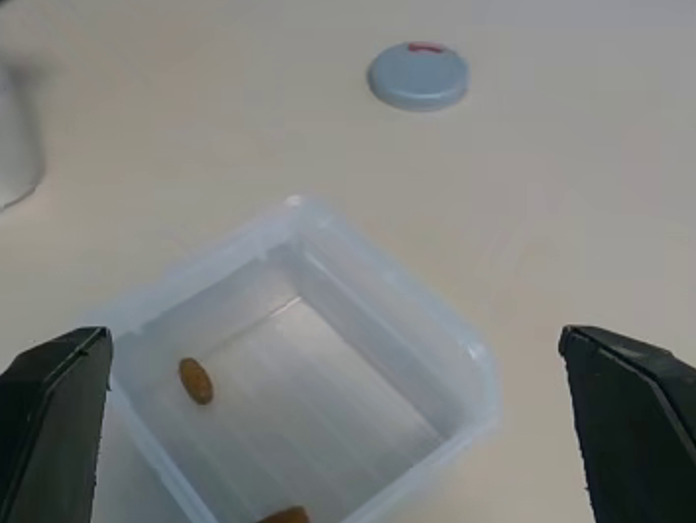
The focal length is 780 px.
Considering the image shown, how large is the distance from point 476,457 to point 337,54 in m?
0.257

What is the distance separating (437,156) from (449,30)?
0.375 ft

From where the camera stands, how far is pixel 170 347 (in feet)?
0.926

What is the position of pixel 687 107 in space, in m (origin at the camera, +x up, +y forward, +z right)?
(0.074, 0.393, 0.162)

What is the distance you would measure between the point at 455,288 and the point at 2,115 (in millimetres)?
208

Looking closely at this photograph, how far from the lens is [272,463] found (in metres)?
0.256

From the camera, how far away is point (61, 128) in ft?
1.284

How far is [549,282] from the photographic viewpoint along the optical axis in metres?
0.312

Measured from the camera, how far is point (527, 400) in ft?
0.896

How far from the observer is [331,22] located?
461mm

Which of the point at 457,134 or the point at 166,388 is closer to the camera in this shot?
the point at 166,388

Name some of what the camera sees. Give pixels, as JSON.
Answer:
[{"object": "box", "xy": [449, 356]}]

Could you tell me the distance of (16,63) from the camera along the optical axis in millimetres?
437

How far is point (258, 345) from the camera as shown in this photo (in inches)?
11.49

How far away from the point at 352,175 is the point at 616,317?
0.130 meters

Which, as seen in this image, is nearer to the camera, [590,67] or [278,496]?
[278,496]

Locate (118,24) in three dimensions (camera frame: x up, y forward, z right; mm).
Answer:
(143, 466, -139)
